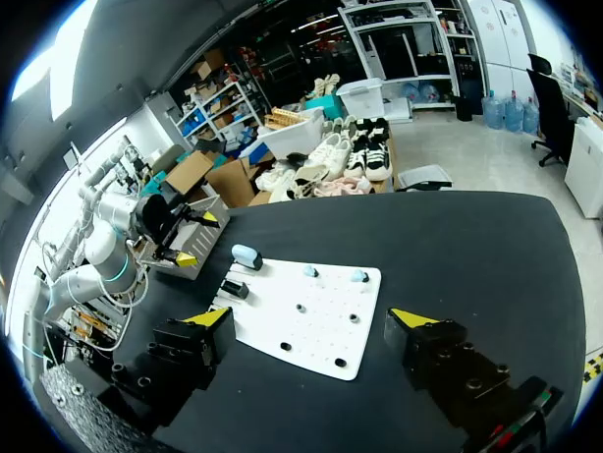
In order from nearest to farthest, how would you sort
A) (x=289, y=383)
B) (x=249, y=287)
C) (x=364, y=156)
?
(x=289, y=383)
(x=249, y=287)
(x=364, y=156)

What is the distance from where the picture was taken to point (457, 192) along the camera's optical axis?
30.7 centimetres

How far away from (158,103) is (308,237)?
5.679 meters

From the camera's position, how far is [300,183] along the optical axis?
0.852 m

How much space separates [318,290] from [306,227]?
0.503 feet

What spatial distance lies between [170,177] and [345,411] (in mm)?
1561

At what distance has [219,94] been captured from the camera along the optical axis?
3007 mm

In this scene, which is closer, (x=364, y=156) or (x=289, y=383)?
(x=289, y=383)

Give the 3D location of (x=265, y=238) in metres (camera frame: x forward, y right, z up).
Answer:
(0.450, -0.079, -0.026)

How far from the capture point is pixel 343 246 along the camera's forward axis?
34.4cm

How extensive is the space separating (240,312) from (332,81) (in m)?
1.630

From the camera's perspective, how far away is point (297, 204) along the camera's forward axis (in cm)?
48.7

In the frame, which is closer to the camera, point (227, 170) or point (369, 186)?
point (369, 186)

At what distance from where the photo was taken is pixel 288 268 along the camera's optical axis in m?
0.350

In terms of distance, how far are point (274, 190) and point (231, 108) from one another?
10.847 feet

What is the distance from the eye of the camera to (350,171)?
85.2 centimetres

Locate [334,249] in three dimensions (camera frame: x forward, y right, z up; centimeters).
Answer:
(34.7, 5.6, -3.8)

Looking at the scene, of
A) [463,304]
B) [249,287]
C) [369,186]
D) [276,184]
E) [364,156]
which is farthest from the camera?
[276,184]

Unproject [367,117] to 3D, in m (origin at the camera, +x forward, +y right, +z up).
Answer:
(1.200, 0.434, 0.737)

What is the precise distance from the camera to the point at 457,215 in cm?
27.7

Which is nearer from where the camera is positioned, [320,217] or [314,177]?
[320,217]

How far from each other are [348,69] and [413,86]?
1.156m

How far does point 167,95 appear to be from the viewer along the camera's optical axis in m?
3.698
